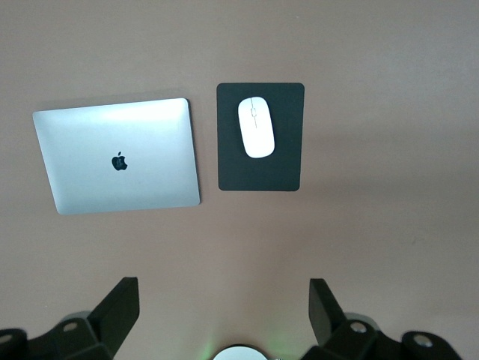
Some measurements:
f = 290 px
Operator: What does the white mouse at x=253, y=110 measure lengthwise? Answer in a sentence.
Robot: The span of the white mouse at x=253, y=110 along its longest direction is 0.109 metres.
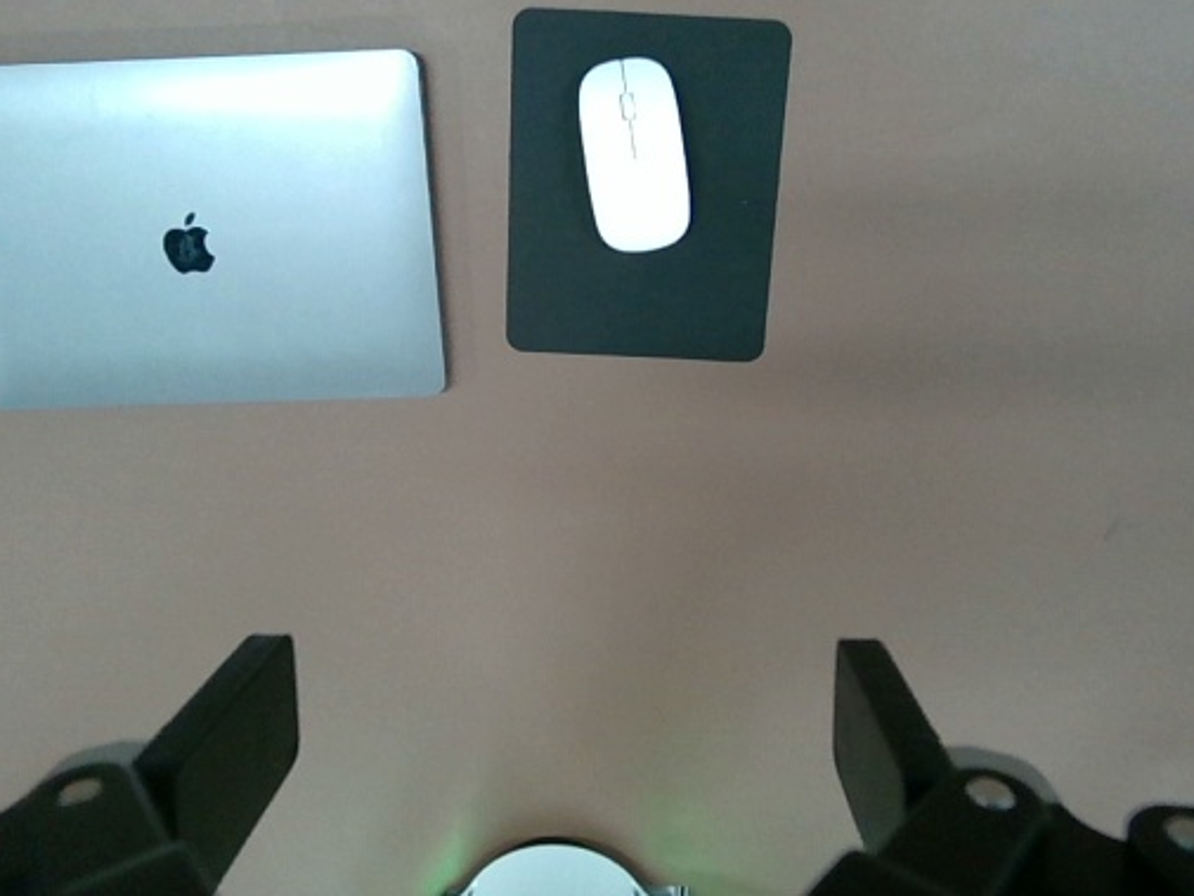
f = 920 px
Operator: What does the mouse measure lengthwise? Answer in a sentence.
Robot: The span of the mouse along its longest direction is 0.110 metres.
